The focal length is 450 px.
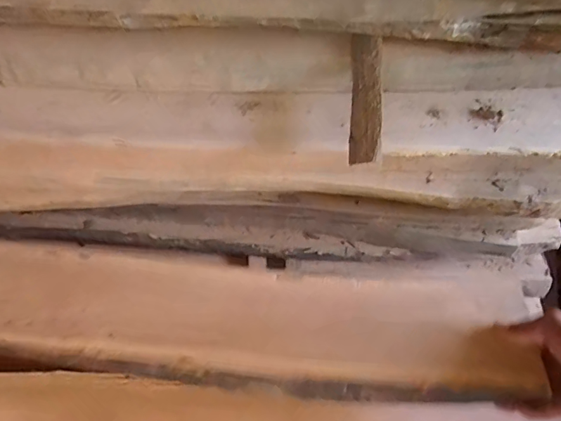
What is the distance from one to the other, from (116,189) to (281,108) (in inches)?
11.09

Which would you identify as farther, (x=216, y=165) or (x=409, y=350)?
(x=216, y=165)

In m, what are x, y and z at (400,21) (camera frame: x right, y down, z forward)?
(0.167, -0.263, 0.620)

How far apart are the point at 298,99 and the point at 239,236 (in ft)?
0.951

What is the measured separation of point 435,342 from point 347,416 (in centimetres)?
17.2

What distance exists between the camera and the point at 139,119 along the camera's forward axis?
0.681 meters

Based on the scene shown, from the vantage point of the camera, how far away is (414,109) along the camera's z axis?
66.9cm

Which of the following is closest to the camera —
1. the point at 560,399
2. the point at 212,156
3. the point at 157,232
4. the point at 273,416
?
the point at 560,399

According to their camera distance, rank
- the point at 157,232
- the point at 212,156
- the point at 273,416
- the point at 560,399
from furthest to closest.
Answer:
1. the point at 157,232
2. the point at 212,156
3. the point at 273,416
4. the point at 560,399

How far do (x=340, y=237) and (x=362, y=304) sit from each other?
28.3 cm

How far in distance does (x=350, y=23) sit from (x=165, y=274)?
43.8 centimetres

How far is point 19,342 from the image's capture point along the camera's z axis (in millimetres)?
583

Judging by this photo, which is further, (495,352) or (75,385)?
(75,385)

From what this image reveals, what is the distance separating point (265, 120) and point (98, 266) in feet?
1.031

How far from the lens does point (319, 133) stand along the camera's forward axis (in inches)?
26.18

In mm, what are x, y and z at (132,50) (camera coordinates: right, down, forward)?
(-223, -241, 700)

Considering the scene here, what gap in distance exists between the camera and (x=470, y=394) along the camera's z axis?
0.470m

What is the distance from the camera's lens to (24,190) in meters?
0.729

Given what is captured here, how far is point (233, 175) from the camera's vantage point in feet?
2.231

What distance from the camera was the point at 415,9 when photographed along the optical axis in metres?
0.591

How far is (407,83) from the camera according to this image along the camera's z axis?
0.682 metres

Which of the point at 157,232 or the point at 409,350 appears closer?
the point at 409,350

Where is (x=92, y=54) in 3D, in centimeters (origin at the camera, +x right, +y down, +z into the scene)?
(-28.4, -23.6, 70.8)
